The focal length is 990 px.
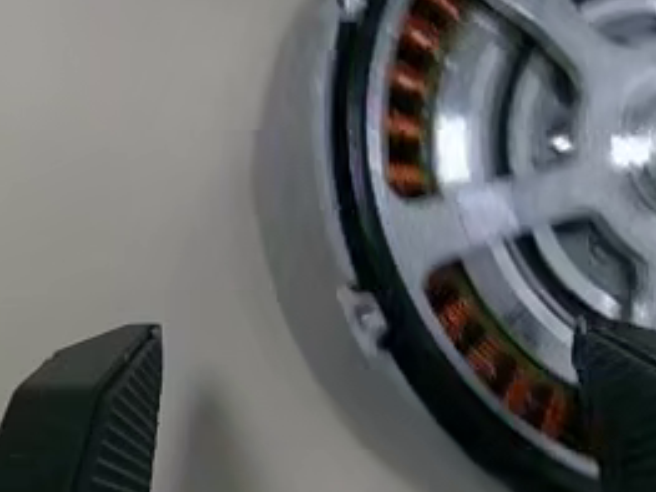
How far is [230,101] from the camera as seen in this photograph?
131 millimetres

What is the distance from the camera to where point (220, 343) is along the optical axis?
0.126 meters

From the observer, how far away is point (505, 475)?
114mm

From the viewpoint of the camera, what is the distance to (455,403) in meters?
0.113

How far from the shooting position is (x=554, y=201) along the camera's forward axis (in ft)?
0.387

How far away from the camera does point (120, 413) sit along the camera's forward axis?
0.080 m

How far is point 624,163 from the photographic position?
0.397ft

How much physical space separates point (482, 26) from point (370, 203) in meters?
0.027

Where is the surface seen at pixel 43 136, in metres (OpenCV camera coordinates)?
(-0.036, -0.014, 0.122)

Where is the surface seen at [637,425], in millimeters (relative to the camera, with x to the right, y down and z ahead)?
(28, 16, 92)

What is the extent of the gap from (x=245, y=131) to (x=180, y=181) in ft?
0.037

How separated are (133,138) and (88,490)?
6.7 cm

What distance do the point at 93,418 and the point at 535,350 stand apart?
0.059 meters

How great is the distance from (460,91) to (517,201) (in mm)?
15

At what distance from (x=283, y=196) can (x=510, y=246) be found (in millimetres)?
32

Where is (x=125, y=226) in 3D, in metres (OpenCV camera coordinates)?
(-0.026, -0.003, 0.124)

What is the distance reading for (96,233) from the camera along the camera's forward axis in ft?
0.403

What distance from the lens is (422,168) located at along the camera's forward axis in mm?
116
